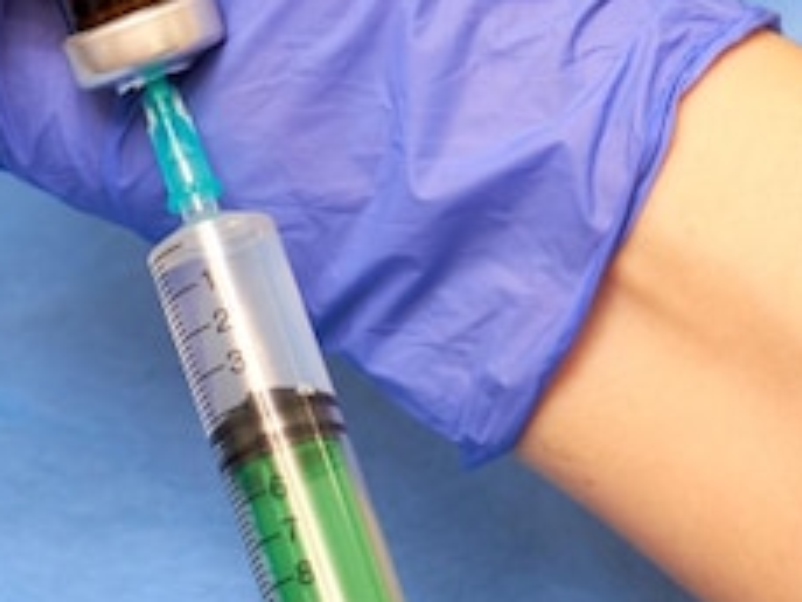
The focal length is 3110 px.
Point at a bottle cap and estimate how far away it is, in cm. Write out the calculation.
Location: (145, 40)
Edges: (71, 68), (218, 12)
Span in the image = √((218 − 71)² + (68 − 12)²) = 157 px
Actual span ≈ 2.0 cm
Depth = focal length × actual span / span in the image = 3110 × 2.0 / 157 = 39.6 cm
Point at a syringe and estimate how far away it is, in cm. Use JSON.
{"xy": [316, 554], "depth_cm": 39.1}
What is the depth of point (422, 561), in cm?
45.0
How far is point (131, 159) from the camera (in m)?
0.429
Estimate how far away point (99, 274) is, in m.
0.493
